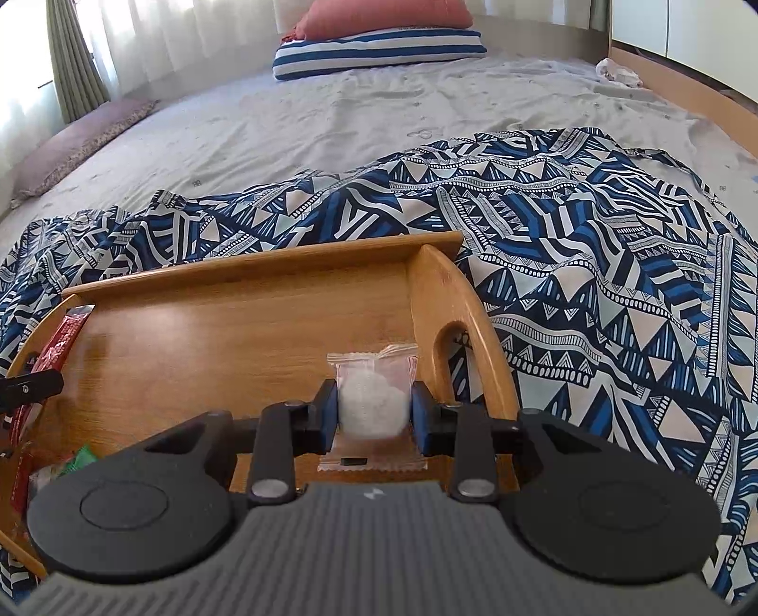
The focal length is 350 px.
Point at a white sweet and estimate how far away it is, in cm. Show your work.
Position in the image: (374, 409)
Endpoints: (373, 370), (373, 439)
Span in pixels = 439 - 370 = 69 px
Physical span: about 2.6 cm
Depth = focal length * physical span / span in pixels = 350 * 2.6 / 69 = 13.2 cm
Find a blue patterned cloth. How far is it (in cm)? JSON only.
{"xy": [617, 287], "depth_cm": 20.6}
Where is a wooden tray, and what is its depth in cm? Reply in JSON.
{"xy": [240, 334], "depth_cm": 21.6}
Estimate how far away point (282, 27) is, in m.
1.021
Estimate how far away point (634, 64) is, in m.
0.739
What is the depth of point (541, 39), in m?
1.006
